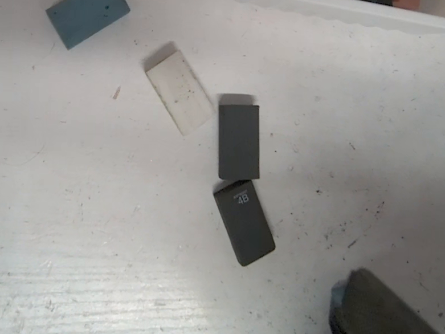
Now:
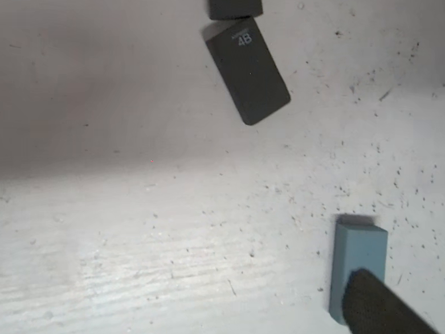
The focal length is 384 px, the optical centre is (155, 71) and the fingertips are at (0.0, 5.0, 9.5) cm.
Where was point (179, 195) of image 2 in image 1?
[182, 314]
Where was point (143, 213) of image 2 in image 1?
[153, 327]
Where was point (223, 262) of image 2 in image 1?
out of view
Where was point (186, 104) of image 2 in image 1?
[193, 242]
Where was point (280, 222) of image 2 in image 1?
out of view
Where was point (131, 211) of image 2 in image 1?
[143, 324]
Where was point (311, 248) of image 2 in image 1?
out of view
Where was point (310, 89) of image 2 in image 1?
[292, 235]
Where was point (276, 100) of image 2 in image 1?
[264, 248]
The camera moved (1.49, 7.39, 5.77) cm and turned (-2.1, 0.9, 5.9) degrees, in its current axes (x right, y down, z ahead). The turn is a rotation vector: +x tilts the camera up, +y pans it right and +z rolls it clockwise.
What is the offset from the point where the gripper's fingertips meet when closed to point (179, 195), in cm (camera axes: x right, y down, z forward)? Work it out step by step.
Same point in image 1: (182, 314)
Lens distortion: small, but non-square pixels can throw off triangulation
Depth ≈ 18.4 cm
Right of the camera ≈ 1.2 cm
Down from the camera ≈ 5.6 cm
From the fingertips = (right, down, depth) - fingertips = (1.2, 5.6, 18.4) - (0.0, 5.0, 9.5) = (1.2, 0.6, 8.9) cm
If I closed now, would that point be between the fingertips? no
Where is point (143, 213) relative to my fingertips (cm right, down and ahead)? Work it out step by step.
Same point in image 1: (153, 327)
Lens distortion: small, but non-square pixels can throw off triangulation
Depth ≈ 18.0 cm
Right of the camera ≈ -0.5 cm
Down from the camera ≈ 6.2 cm
From the fingertips = (right, down, depth) - fingertips = (-0.5, 6.2, 18.0) - (0.0, 5.0, 9.5) = (-0.5, 1.2, 8.5) cm
If I closed now, would that point be between the fingertips? no
